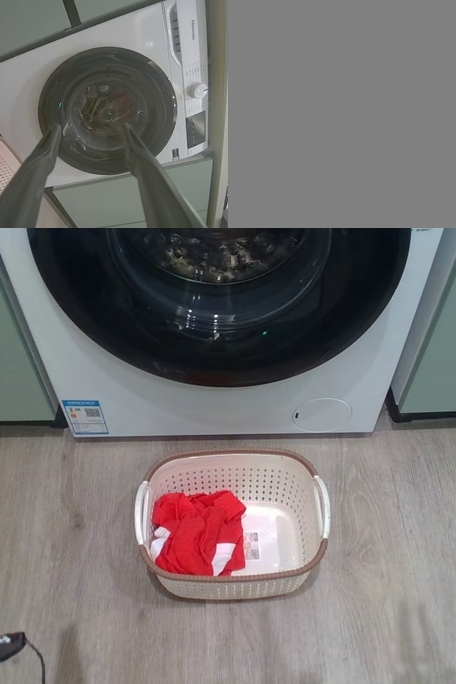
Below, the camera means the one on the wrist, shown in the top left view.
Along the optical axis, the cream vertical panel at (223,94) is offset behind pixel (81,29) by 15cm.
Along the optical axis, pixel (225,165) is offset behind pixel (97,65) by 27cm.
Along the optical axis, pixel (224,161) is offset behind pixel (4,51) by 28cm.
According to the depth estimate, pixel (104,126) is 62cm from the camera.
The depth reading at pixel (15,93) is 52cm.
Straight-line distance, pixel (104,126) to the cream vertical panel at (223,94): 44cm.
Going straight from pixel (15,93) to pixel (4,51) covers 14cm.
